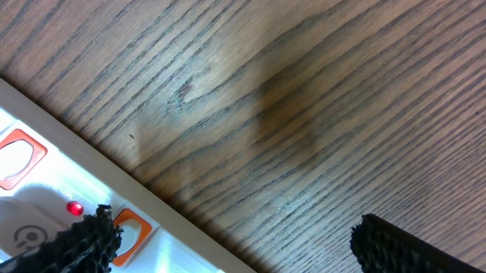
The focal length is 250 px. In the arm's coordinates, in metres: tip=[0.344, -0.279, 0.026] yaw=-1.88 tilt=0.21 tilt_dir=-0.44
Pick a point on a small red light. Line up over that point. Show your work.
Small red light: at (74, 208)
Where the gripper would land: (239, 190)
Error right in the picture ≈ -0.068 m
Error up in the picture ≈ 0.002 m
Picture right, in the arm's axes = (cos(yaw), sin(yaw)) = (cos(-1.88), sin(-1.88)) = (-0.304, -0.953)
Picture up, in the arm's axes = (-sin(yaw), cos(yaw)) = (0.953, -0.304)
Move = error right * picture right + error up * picture up = -0.068 * (-0.304, -0.953) + 0.002 * (0.953, -0.304) = (0.023, 0.064) m
Target = tip + move = (0.344, -0.279) + (0.023, 0.064) = (0.367, -0.215) m
Length of the move = sqrt(0.023^2 + 0.064^2) = 0.068 m
Already lined up (within 0.02 m)? 0.068 >= 0.02, so no
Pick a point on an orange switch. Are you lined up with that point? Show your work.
Orange switch: at (139, 227)
Where the gripper would land: (239, 190)
Error right in the picture ≈ -0.043 m
Error up in the picture ≈ -0.009 m
Picture right, in the arm's axes = (cos(yaw), sin(yaw)) = (cos(-1.88), sin(-1.88)) = (-0.304, -0.953)
Picture up, in the arm's axes = (-sin(yaw), cos(yaw)) = (0.953, -0.304)
Move = error right * picture right + error up * picture up = -0.043 * (-0.304, -0.953) + (-0.009) * (0.953, -0.304) = (0.004, 0.044) m
Target = tip + move = (0.344, -0.279) + (0.004, 0.044) = (0.348, -0.235) m
Length of the move = sqrt(0.004^2 + 0.044^2) = 0.044 m
Lined up (within 0.02 m)? 0.044 >= 0.02, so no
